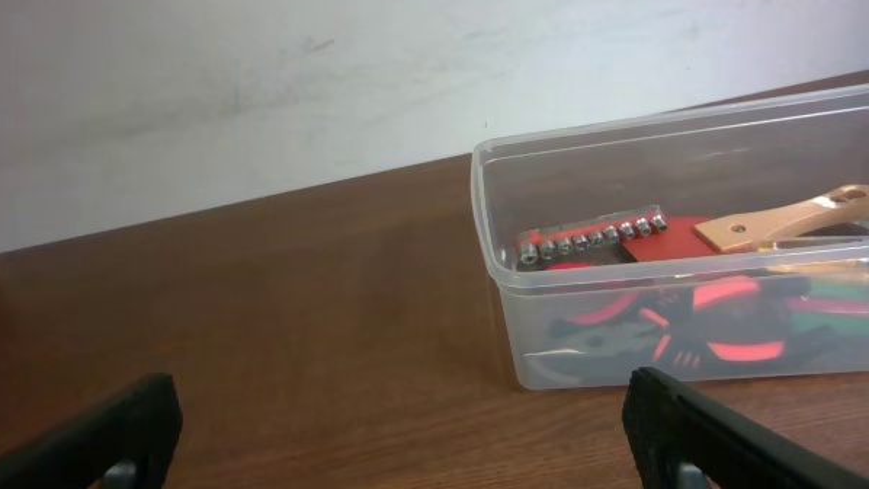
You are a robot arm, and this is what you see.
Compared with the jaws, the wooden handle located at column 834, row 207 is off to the right.
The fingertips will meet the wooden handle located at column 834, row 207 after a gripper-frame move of 32.2 cm to the right, 6.8 cm down and 25.1 cm forward.
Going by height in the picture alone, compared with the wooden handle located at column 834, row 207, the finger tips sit lower.
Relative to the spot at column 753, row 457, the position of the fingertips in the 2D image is higher.
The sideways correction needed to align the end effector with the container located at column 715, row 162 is 24.7 cm to the right.
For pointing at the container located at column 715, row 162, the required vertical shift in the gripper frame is down.
